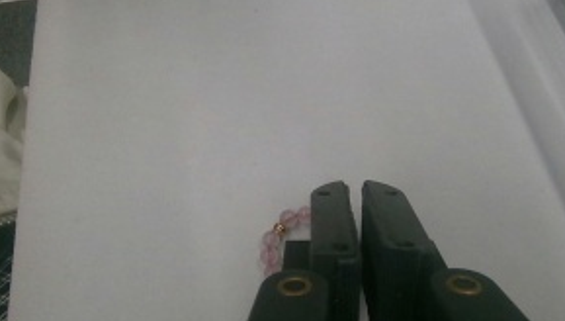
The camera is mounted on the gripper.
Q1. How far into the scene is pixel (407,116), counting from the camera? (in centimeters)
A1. 13.0cm

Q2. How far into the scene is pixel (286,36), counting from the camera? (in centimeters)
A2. 14.6cm

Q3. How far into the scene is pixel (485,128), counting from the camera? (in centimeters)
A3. 12.6cm

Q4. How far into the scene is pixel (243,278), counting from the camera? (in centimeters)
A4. 11.0cm

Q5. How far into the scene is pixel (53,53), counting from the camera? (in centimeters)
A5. 14.8cm

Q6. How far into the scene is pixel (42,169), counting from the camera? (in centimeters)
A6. 12.9cm

